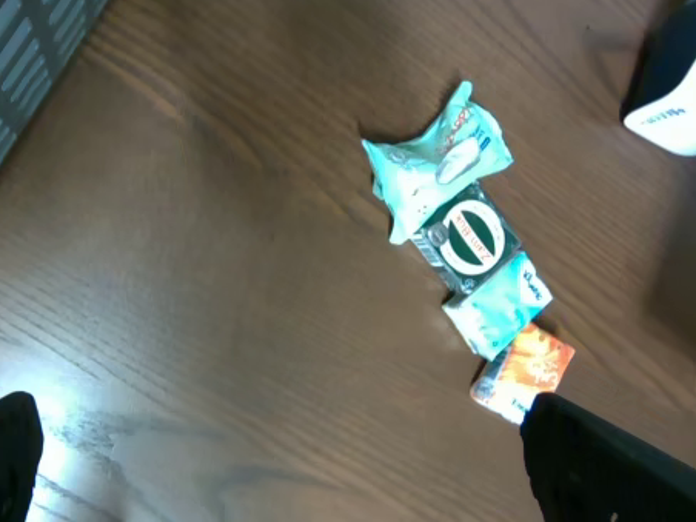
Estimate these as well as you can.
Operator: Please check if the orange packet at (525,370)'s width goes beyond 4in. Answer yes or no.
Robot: no
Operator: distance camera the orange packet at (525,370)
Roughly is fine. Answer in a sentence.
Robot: From the viewpoint of this photo, the orange packet at (525,370) is 38cm away.
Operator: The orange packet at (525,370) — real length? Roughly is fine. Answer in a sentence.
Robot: The physical length of the orange packet at (525,370) comes to roughly 7cm.
